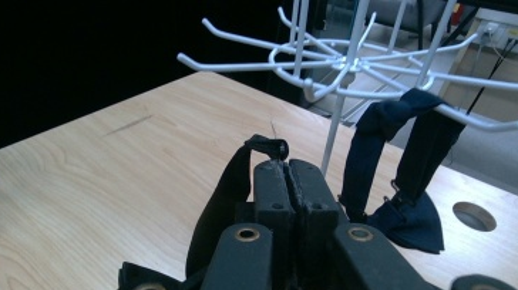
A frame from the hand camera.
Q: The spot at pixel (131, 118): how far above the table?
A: Its height is 0 mm.
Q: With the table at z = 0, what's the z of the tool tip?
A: The tips are 196 mm up.
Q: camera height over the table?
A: It's 273 mm up.
